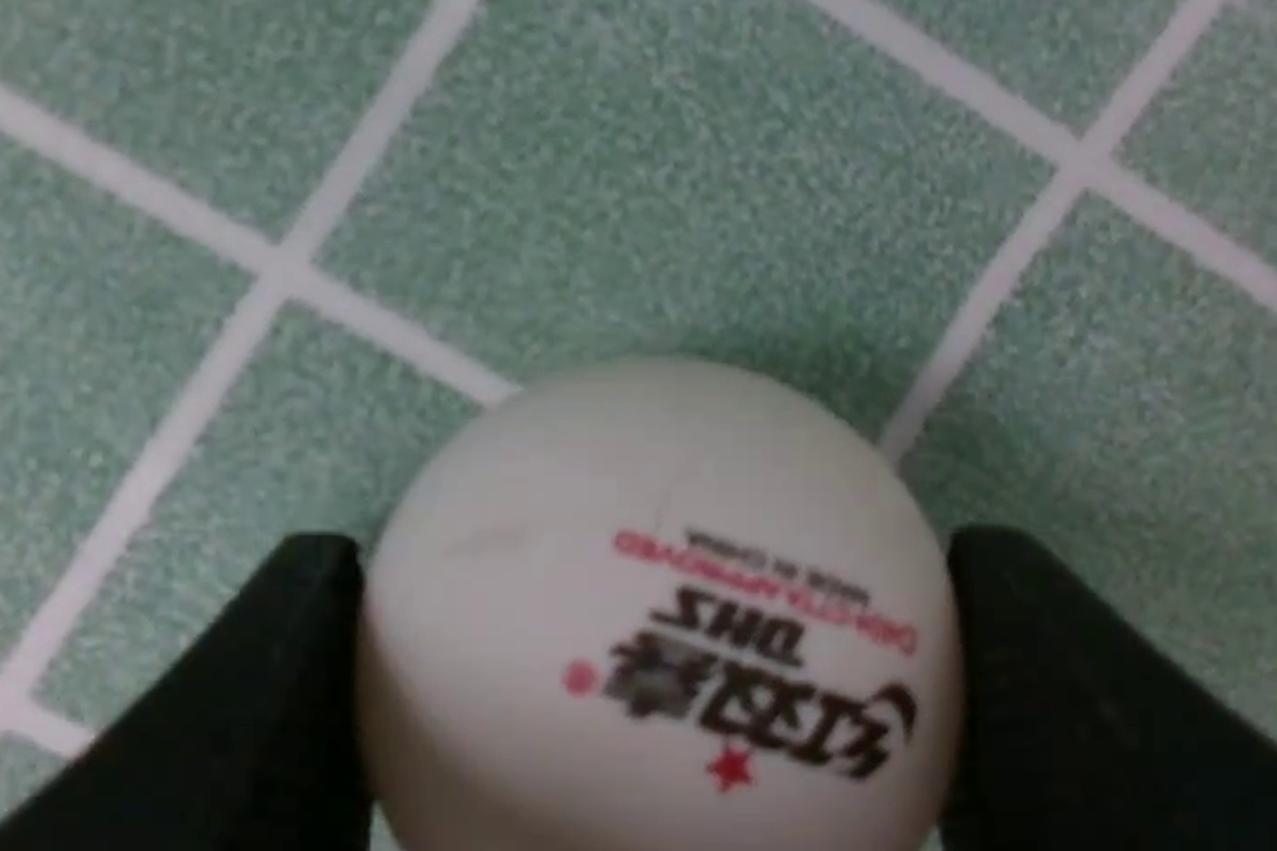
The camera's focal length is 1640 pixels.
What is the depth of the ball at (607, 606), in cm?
10.0
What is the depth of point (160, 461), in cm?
12.2
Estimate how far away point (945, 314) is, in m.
0.13
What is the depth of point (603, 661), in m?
0.09
